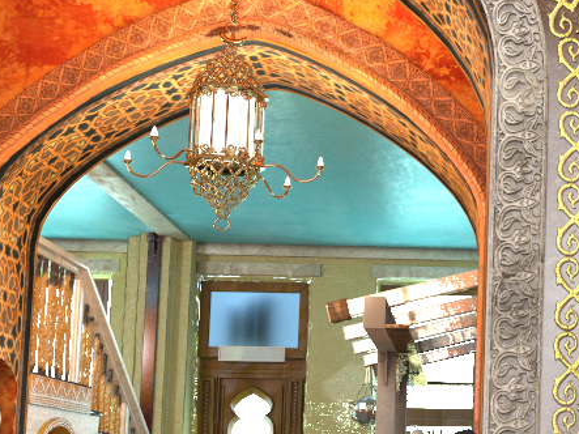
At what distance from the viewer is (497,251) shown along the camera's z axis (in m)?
4.93

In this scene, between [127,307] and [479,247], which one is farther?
[127,307]

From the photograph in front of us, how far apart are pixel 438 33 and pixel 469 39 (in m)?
0.56

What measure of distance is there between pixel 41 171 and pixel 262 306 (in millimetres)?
7386

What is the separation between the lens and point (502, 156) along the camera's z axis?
5033 mm

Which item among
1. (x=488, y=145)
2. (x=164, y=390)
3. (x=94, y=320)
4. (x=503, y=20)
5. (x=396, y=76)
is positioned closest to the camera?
(x=503, y=20)

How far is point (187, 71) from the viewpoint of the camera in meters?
9.25

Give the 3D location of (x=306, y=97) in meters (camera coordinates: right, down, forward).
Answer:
(0.14, -0.99, 9.93)

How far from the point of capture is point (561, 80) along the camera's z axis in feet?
17.0

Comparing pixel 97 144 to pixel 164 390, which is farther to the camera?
pixel 164 390

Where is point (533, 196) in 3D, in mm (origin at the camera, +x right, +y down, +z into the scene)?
(1064, -109, 4976)

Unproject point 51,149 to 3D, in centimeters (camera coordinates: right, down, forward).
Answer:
(-174, -46, 935)

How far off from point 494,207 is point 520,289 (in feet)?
1.29

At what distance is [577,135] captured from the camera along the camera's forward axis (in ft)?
16.8

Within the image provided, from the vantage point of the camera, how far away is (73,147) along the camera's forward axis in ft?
31.3

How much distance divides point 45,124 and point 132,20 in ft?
3.22

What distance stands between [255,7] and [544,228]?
14.3 feet

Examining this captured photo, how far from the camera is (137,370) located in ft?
52.0

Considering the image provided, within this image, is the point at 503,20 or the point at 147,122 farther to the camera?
the point at 147,122

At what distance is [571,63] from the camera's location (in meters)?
5.20

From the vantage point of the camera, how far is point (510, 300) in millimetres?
4892

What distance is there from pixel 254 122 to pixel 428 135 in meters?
1.49

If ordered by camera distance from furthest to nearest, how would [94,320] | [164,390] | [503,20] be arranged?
1. [164,390]
2. [94,320]
3. [503,20]
